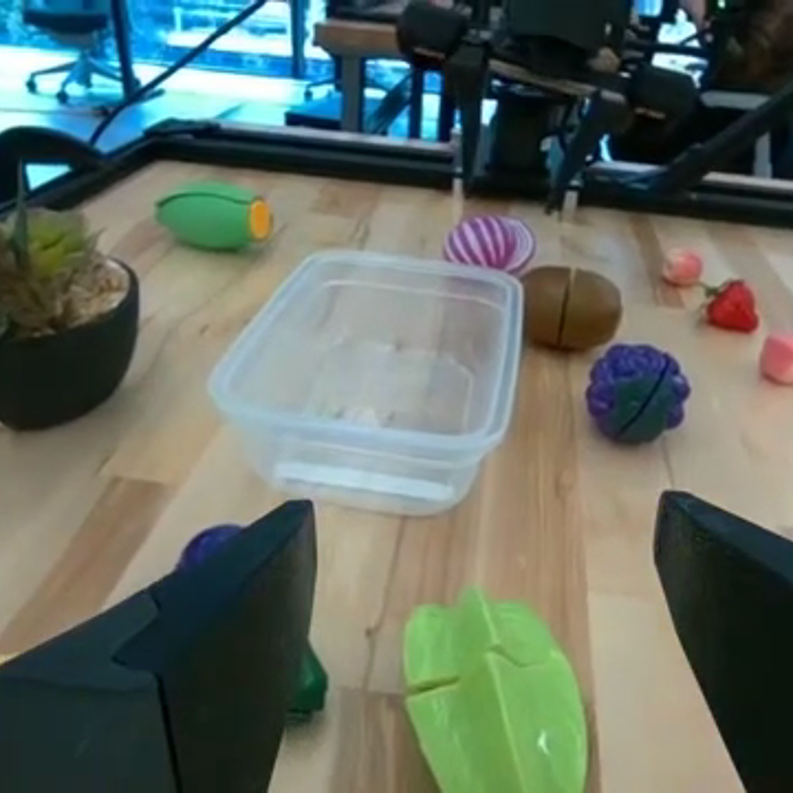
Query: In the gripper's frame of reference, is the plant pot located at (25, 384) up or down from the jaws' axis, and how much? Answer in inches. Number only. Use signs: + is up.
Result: -1.6
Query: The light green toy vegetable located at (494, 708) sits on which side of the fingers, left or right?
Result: right
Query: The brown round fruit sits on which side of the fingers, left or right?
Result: right
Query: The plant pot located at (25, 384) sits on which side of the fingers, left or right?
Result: left
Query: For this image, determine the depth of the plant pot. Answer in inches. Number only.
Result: 12.2
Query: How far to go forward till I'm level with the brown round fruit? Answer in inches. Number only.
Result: 12.5
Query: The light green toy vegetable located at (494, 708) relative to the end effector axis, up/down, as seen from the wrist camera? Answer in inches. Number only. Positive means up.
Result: -3.4
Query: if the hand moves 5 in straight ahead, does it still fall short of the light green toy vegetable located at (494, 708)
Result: No
